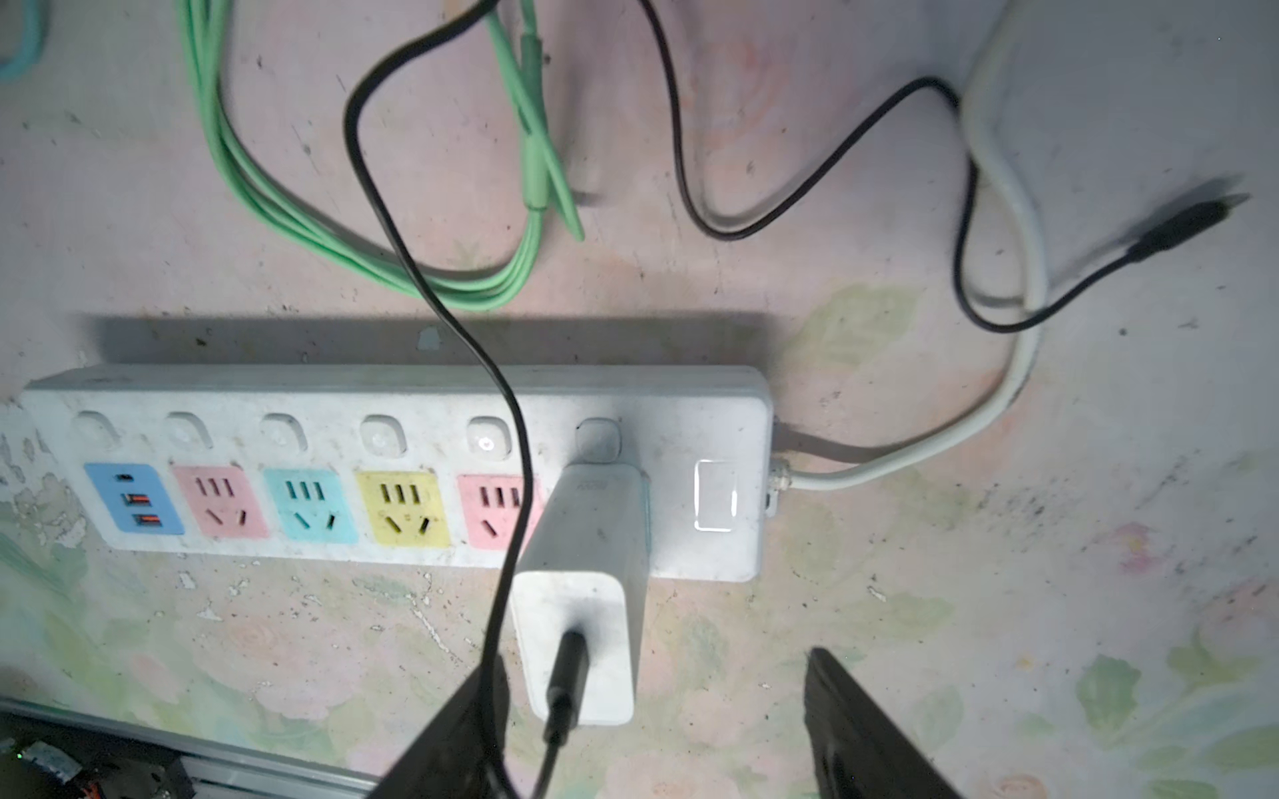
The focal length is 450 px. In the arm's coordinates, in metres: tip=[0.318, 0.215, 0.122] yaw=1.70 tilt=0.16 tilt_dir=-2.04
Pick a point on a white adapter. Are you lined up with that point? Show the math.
White adapter: pixel (579, 586)
Going straight down, the gripper lands at: (672, 481)
Error right in the image: about -0.020 m
Error up in the image: about 0.000 m
Image right, in the arm's axes = (cos(yaw), sin(yaw)) = (cos(1.70), sin(1.70)) = (-0.129, 0.992)
Image up, in the arm's axes = (-sin(yaw), cos(yaw)) = (-0.992, -0.129)
Move = error right * image right + error up * image up = -0.020 * (-0.129, 0.992) + 0.000 * (-0.992, -0.129) = (0.003, -0.020) m
New position = tip + move = (0.318, 0.215) + (0.003, -0.020) = (0.321, 0.195) m
Distance to move = sqrt(0.003^2 + (-0.020)^2) = 0.02022 m
Lined up (within 0.02 m)? 0.02022 >= 0.02, so no
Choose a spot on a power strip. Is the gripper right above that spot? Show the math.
Power strip: pixel (250, 461)
Going straight down, the gripper lands at: (672, 481)
Error right in the image: about -0.172 m
Error up in the image: about -0.002 m
Image right, in the arm's axes = (cos(yaw), sin(yaw)) = (cos(1.70), sin(1.70)) = (-0.129, 0.992)
Image up, in the arm's axes = (-sin(yaw), cos(yaw)) = (-0.992, -0.129)
Move = error right * image right + error up * image up = -0.172 * (-0.129, 0.992) + (-0.002) * (-0.992, -0.129) = (0.024, -0.170) m
New position = tip + move = (0.318, 0.215) + (0.024, -0.170) = (0.342, 0.045) m
Distance to move = sqrt(0.024^2 + (-0.170)^2) = 0.172 m
Lined up (within 0.02 m)? 0.172 >= 0.02, so no
